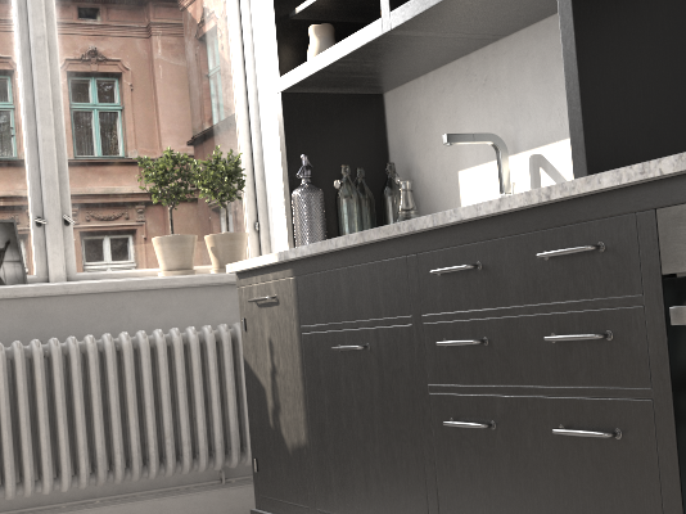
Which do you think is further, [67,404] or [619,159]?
[67,404]

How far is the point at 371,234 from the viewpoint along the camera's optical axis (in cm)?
291

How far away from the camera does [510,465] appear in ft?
8.04

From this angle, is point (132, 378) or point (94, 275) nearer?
point (132, 378)

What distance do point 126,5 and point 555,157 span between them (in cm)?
218

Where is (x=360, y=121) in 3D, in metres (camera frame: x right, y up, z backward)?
(0.06, 0.48, -4.08)

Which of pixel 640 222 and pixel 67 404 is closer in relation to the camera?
pixel 640 222

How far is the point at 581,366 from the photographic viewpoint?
2.22m

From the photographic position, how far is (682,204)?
195cm

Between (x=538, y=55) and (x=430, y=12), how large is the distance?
1.32ft

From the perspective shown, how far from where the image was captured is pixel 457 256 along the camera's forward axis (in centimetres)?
260

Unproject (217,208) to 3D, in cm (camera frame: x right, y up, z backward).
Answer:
(-52, 20, -476)

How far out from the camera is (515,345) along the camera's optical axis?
241cm

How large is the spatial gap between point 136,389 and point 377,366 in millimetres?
1589

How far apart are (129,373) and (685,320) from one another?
2598 mm

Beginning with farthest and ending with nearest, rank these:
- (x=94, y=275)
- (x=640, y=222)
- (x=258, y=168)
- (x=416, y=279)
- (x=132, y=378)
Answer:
(x=258, y=168) → (x=94, y=275) → (x=132, y=378) → (x=416, y=279) → (x=640, y=222)

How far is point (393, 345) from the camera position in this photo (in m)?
2.90

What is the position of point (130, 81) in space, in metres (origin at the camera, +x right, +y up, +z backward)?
(-0.86, 0.71, -4.65)

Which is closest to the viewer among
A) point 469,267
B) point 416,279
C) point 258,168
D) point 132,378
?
point 469,267

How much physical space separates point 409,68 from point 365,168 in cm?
46

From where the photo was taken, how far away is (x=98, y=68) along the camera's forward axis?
4.60 m

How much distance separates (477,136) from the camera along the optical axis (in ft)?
11.0

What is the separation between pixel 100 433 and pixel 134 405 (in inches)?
6.1
